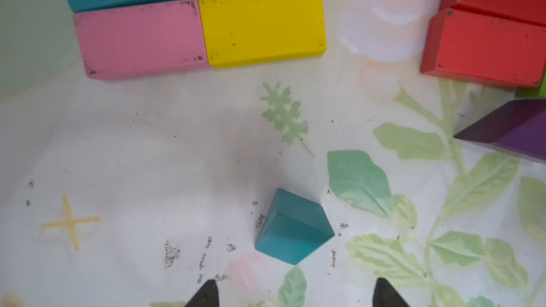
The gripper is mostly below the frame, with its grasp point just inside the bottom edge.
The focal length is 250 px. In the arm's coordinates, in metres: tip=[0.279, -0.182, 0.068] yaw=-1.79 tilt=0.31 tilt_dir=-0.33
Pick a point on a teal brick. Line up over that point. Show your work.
Teal brick: at (297, 229)
Where the gripper would land: (296, 243)
Offset right in the picture ~ 0.001 m
Offset up in the picture ~ 0.009 m
Picture right, in the arm's axes = (cos(yaw), sin(yaw)) = (cos(-1.79), sin(-1.79)) = (-0.217, -0.976)
Picture up, in the arm's axes = (-sin(yaw), cos(yaw)) = (0.976, -0.217)
Move = offset right * picture right + offset up * picture up = 0.001 * (-0.217, -0.976) + 0.009 * (0.976, -0.217) = (0.009, -0.003) m
Target = tip + move = (0.279, -0.182) + (0.009, -0.003) = (0.288, -0.185) m
Distance to move = sqrt(0.009**2 + (-0.003)**2) = 0.009 m
Lined up before moving (within 0.02 m)? 0.009 < 0.02, so yes
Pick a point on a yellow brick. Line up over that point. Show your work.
Yellow brick: at (261, 26)
Where the gripper would land: (296, 243)
Offset right in the picture ~ -0.016 m
Offset up in the picture ~ 0.105 m
Picture right, in the arm's axes = (cos(yaw), sin(yaw)) = (cos(-1.79), sin(-1.79)) = (-0.217, -0.976)
Picture up, in the arm's axes = (-sin(yaw), cos(yaw)) = (0.976, -0.217)
Move = offset right * picture right + offset up * picture up = -0.016 * (-0.217, -0.976) + 0.105 * (0.976, -0.217) = (0.106, -0.007) m
Target = tip + move = (0.279, -0.182) + (0.106, -0.007) = (0.385, -0.189) m
Distance to move = sqrt(0.106**2 + (-0.007)**2) = 0.106 m
Lined up before moving (within 0.02 m)? 0.106 >= 0.02, so no
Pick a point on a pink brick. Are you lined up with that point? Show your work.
Pink brick: at (142, 40)
Where the gripper would land: (296, 243)
Offset right in the picture ~ -0.074 m
Offset up in the picture ~ 0.098 m
Picture right, in the arm's axes = (cos(yaw), sin(yaw)) = (cos(-1.79), sin(-1.79)) = (-0.217, -0.976)
Picture up, in the arm's axes = (-sin(yaw), cos(yaw)) = (0.976, -0.217)
Move = offset right * picture right + offset up * picture up = -0.074 * (-0.217, -0.976) + 0.098 * (0.976, -0.217) = (0.112, 0.051) m
Target = tip + move = (0.279, -0.182) + (0.112, 0.051) = (0.391, -0.131) m
Distance to move = sqrt(0.112**2 + 0.051**2) = 0.123 m
Lined up (within 0.02 m)? 0.123 >= 0.02, so no
